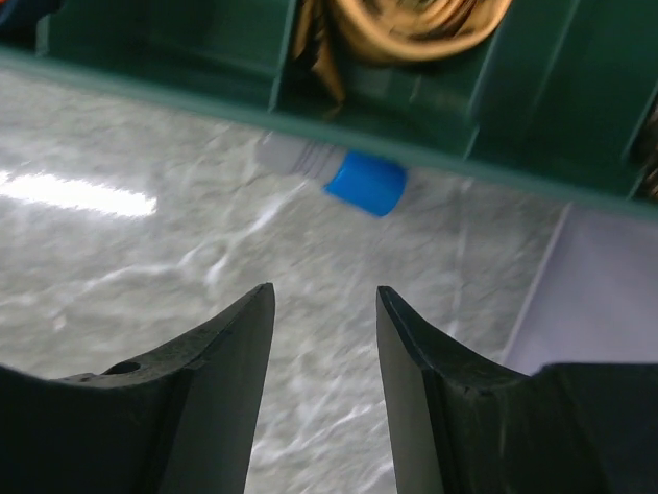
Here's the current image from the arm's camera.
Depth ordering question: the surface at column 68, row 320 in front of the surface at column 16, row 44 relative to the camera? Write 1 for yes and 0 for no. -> 0
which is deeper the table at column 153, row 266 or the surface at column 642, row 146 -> The table at column 153, row 266
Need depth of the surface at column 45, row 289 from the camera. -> Approximately 21.7 centimeters
